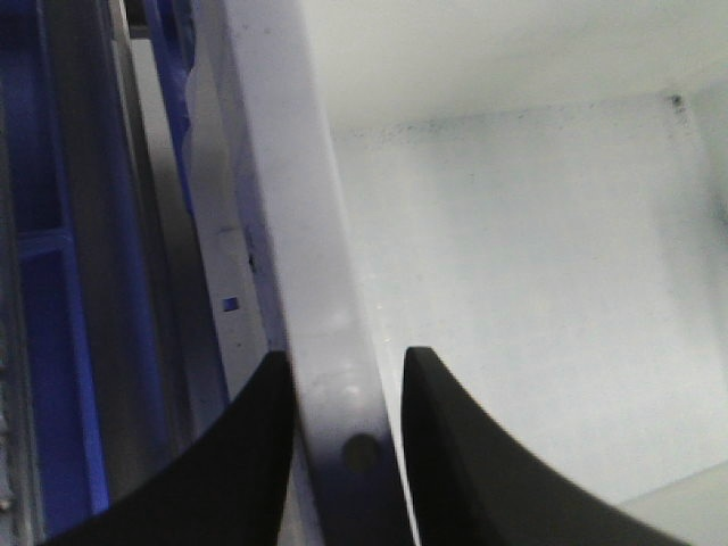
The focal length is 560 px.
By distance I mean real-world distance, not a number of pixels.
What is the direct line distance between the spot at pixel (537, 405) and the spot at pixel (101, 65)? Tell me briefly.
Around 13.0in.

Depth ordering question: the spot at pixel (515, 487) in front of the spot at pixel (101, 65) relative to the camera?
yes

From this vantage point, how far off is the spot at pixel (54, 84)? Tell me briefly.
Roughly 12.7in.

